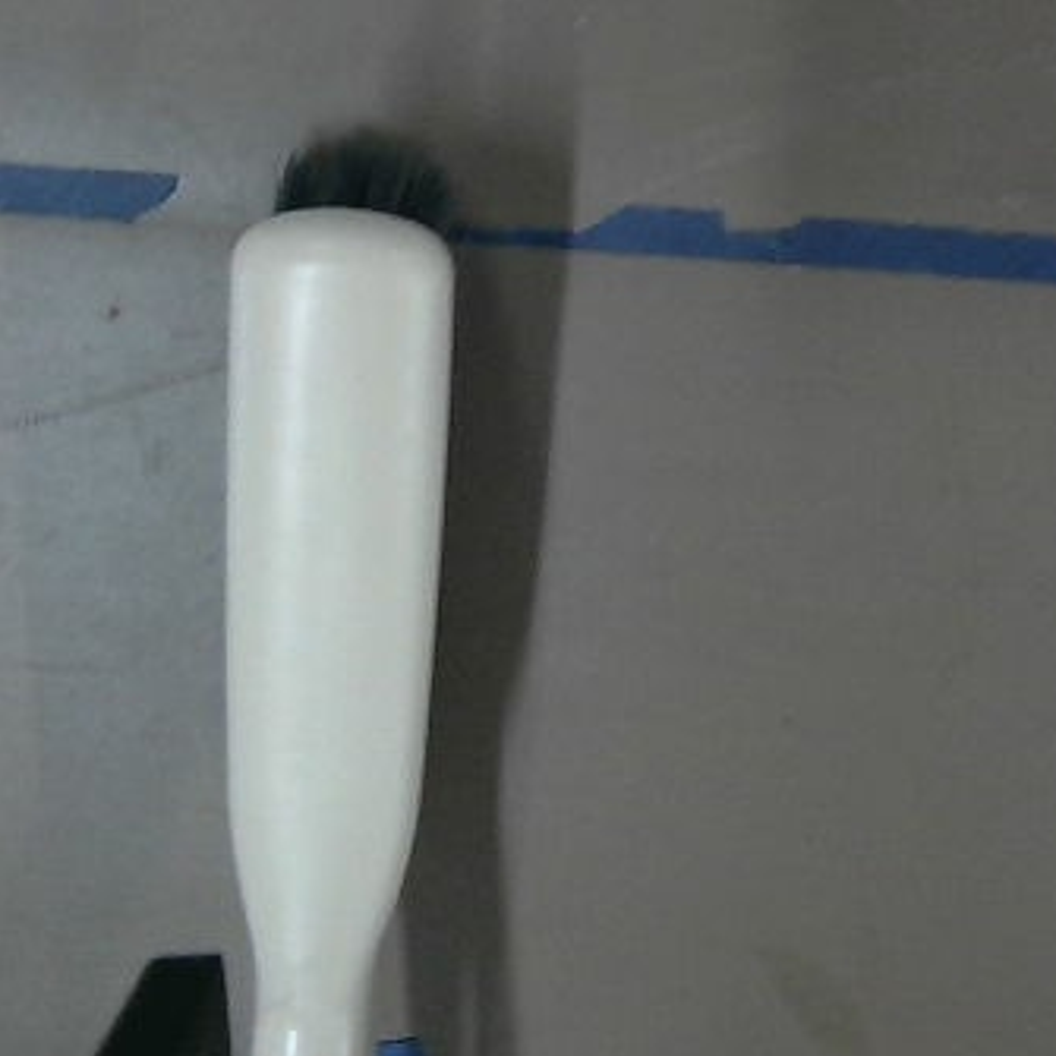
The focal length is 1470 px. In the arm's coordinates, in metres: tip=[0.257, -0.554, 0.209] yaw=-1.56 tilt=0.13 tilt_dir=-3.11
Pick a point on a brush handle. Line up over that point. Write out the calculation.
Brush handle: pixel (342, 291)
Going straight down, the gripper lands at: (601, 484)
Gap right in the picture ~ -0.051 m
Gap up in the picture ~ 0.058 m
Picture right, in the arm's axes = (cos(yaw), sin(yaw)) = (cos(-1.56), sin(-1.56)) = (0.011, -1.000)
Picture up, in the arm's axes = (-sin(yaw), cos(yaw)) = (1.000, 0.011)
Move = gap right * picture right + gap up * picture up = -0.051 * (0.011, -1.000) + 0.058 * (1.000, 0.011) = (0.057, 0.052) m
New position = tip + move = (0.257, -0.554) + (0.057, 0.052) = (0.314, -0.502) m
Length of the move = sqrt(0.057**2 + 0.052**2) = 0.077 m
Lined up before moving (within 0.02 m)? 0.077 >= 0.02, so no
